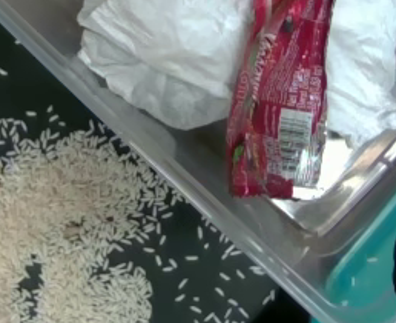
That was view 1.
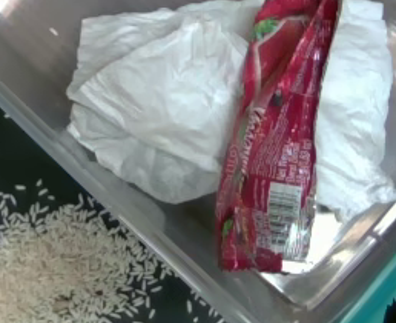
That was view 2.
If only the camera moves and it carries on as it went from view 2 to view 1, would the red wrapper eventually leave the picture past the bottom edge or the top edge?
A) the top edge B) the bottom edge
A
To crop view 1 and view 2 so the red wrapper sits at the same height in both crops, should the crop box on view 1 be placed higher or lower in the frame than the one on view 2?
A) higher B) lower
A
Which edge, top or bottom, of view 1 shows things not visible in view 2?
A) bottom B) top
A
